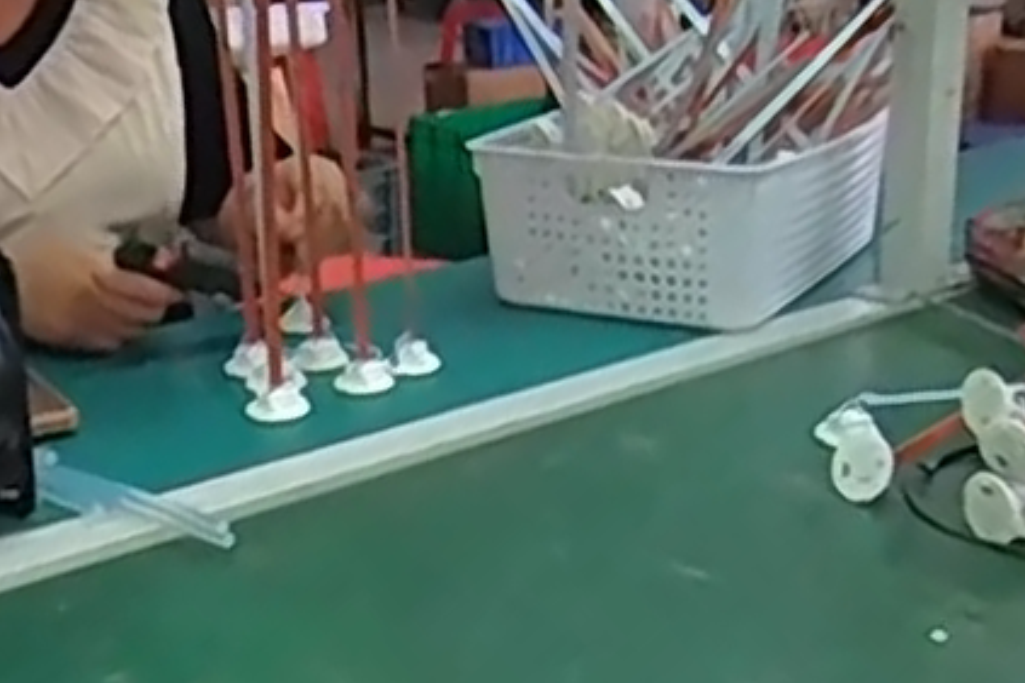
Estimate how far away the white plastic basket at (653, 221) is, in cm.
124.3
